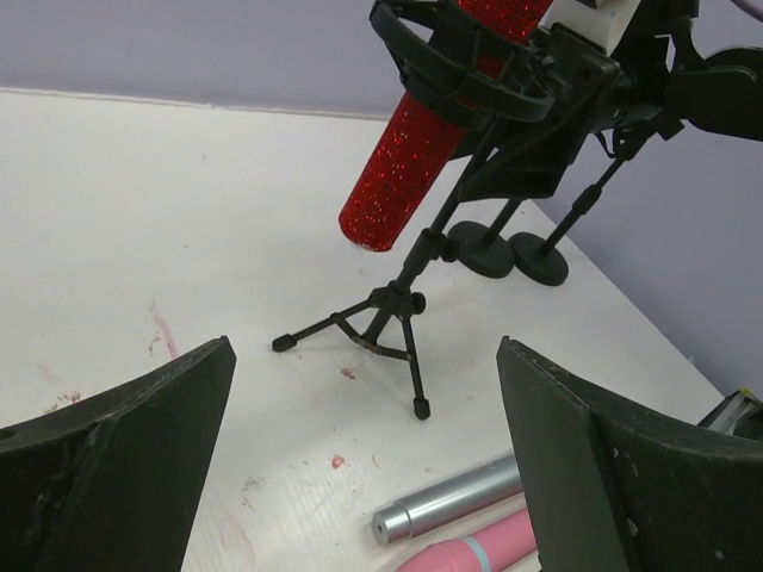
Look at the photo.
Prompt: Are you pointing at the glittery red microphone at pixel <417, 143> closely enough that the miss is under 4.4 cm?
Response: Yes

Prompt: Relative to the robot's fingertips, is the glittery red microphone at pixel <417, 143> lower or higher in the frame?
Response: The glittery red microphone at pixel <417, 143> is higher in the frame.

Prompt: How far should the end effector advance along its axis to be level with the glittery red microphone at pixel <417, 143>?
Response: Close to 13.2 cm.

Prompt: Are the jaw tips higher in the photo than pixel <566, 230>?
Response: No.

